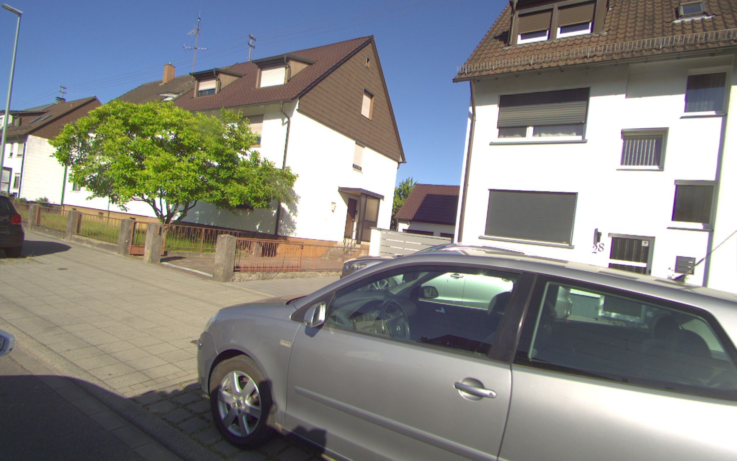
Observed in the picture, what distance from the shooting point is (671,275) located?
8974mm

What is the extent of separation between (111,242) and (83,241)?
30.0 inches

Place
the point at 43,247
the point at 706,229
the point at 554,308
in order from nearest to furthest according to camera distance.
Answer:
the point at 554,308 < the point at 706,229 < the point at 43,247

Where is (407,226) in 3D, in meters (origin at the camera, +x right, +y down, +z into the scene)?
(2.62, -0.98, 27.06)

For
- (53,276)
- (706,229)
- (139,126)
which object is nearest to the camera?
(53,276)

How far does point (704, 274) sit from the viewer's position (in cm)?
869

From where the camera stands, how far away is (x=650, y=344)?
2582 mm

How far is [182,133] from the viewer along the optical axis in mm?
11848

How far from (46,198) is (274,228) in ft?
99.2

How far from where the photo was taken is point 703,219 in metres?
8.93

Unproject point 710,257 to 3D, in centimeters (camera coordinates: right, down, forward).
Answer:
(777, 36, 865)

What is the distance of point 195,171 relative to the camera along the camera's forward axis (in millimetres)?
12434

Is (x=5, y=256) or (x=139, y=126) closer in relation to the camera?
(x=5, y=256)

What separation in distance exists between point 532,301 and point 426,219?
24.4m

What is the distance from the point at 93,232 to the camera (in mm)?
14106

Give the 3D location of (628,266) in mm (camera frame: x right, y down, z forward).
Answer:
(6505, 627, 9517)

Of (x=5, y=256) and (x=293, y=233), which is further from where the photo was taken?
(x=293, y=233)

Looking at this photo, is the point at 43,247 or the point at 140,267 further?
the point at 43,247

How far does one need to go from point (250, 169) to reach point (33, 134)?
107 feet

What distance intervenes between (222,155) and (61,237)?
6188 mm

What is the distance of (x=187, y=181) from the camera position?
38.4ft

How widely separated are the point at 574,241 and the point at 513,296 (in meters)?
9.16

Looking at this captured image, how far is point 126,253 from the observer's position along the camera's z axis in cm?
1057
